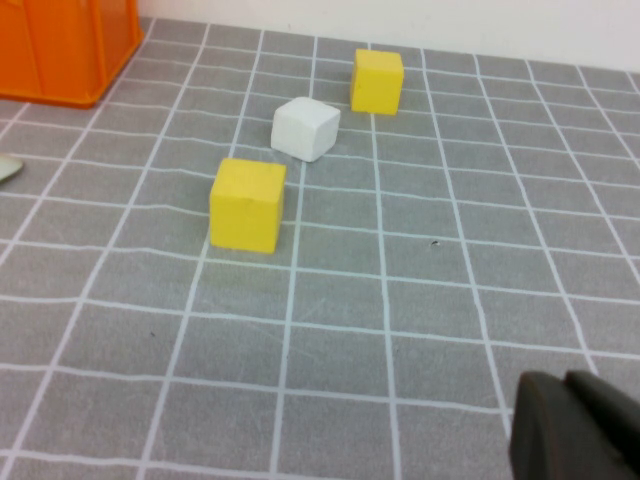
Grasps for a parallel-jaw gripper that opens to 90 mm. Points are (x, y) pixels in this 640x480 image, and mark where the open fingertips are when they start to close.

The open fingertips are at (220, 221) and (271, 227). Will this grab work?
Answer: No

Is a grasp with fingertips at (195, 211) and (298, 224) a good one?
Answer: Yes

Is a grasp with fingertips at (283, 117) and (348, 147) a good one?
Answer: Yes

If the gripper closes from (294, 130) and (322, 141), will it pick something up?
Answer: No

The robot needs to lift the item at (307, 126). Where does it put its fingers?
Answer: [[266, 116], [356, 154]]

